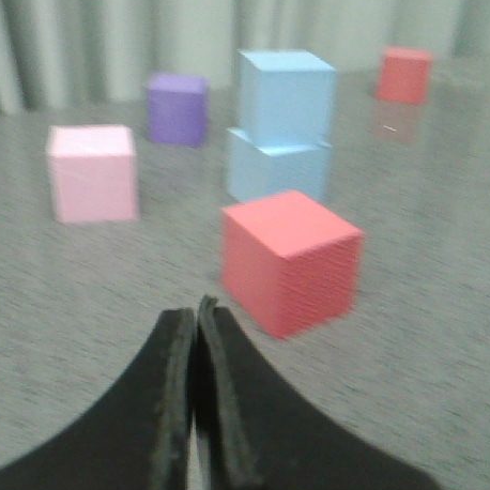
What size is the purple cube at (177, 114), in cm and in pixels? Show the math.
True size ≈ 8.0 cm
Edge pixels: (177, 74), (177, 143)
Size in the image = 143 − 74 = 69 px
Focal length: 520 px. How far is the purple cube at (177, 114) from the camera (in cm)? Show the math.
Distance = focal length × true size ÷ size in the image = 520 × 8.0 ÷ 69 = 60.3 cm
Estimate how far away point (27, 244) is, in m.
0.40
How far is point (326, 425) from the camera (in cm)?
7.2
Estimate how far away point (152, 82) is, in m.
0.57
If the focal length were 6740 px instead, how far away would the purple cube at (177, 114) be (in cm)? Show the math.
Distance = focal length × true size ÷ size in the image = 6740 × 8.0 ÷ 69 = 781.4 cm
